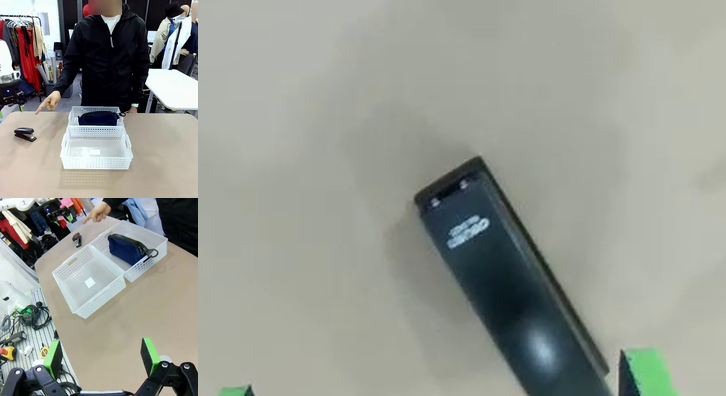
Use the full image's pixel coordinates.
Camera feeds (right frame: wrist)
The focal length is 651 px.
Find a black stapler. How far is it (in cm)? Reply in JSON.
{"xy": [513, 303], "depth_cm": 22.8}
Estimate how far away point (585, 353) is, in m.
0.225
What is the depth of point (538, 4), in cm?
24.7
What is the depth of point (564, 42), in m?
0.250
